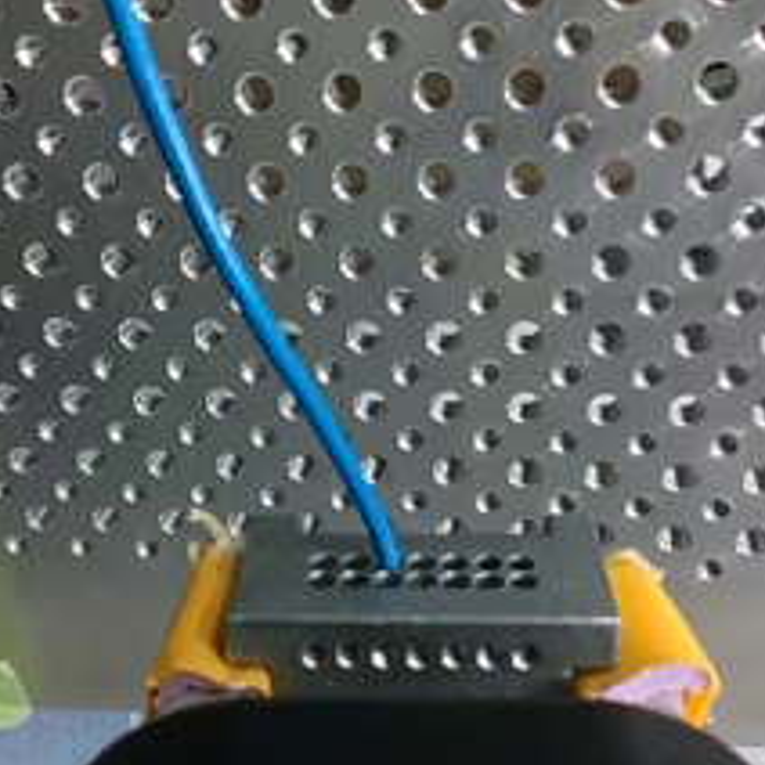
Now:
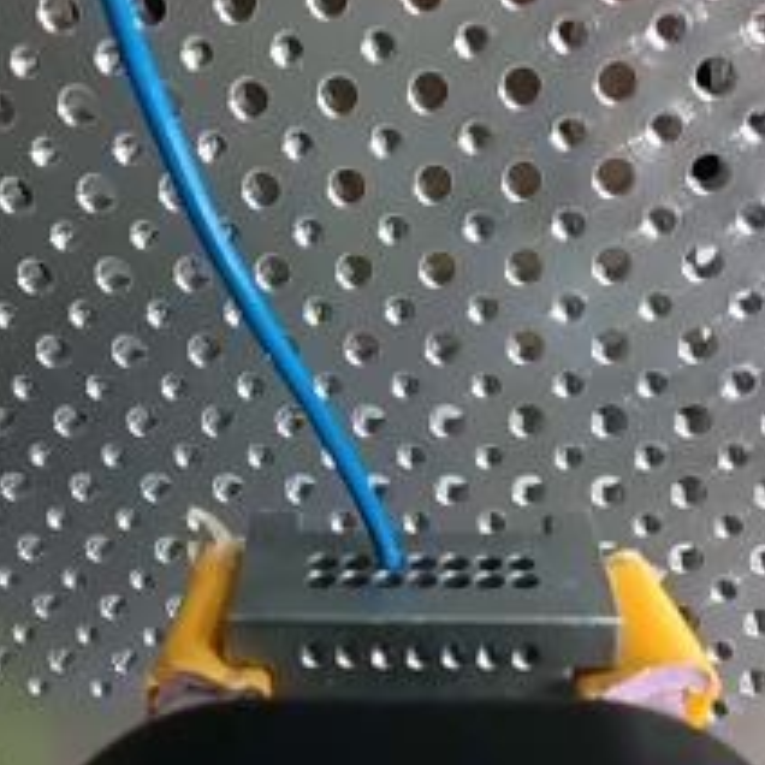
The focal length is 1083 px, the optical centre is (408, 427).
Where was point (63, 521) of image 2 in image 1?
[37, 371]
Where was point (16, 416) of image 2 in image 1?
out of view
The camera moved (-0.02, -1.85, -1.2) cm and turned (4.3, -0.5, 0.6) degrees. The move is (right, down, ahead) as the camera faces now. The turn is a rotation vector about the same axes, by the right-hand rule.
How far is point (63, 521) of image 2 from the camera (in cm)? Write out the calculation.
Match in image 1: (37, 371)
Lens distortion: small
Without the rotation = (37, 371) rotated by (-4.3, 0.5, -0.6) degrees = (48, 456)
Disparity in y = 456 - 521 = -65 px
Pixels from centre = 456 - 427 = 29 px
Depth = (focal length · move down - pixels from centre · move ahead) / disparity = (1083 · (-1.85) - 29 · (-1.2)) / (-65) = (-2003.55 - (-34.8)) / (-65) = -1968.75 / (-65) = 30.3 cm
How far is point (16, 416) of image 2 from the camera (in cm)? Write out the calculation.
Match in image 1: out of view, so can't triangulate
Estimated depth ≈ 28.9 cm
